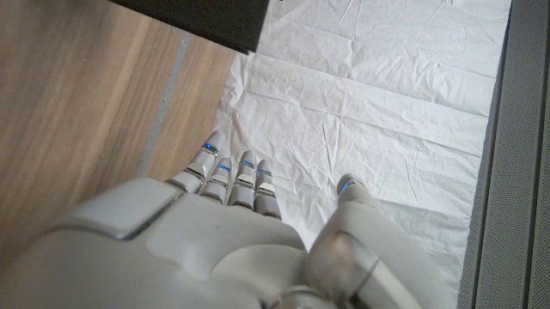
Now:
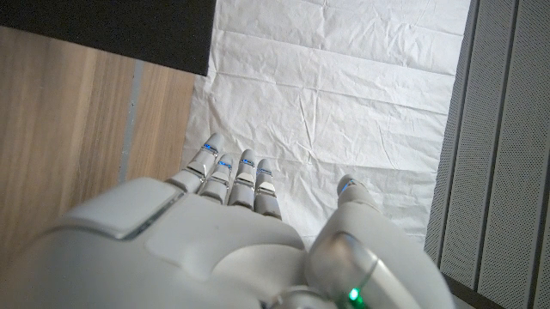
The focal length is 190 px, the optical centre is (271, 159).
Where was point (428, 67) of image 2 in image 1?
[458, 105]
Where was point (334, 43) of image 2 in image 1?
[361, 74]
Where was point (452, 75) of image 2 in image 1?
[485, 116]
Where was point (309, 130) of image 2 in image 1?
[330, 155]
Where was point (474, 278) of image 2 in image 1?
out of view
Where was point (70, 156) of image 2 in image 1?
[97, 136]
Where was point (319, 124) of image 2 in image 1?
[341, 150]
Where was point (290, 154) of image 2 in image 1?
[309, 178]
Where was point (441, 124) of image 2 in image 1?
[474, 165]
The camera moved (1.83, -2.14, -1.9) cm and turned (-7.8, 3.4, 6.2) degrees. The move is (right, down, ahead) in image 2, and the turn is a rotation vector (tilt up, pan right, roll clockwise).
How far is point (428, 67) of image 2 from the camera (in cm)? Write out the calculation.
In image 1: (458, 105)
Lens distortion: small, but non-square pixels can throw off triangulation
Depth by eye ≈ 63.3 cm
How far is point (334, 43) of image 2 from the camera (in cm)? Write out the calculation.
In image 1: (361, 74)
Lens distortion: small, but non-square pixels can throw off triangulation
Depth by eye ≈ 57.9 cm
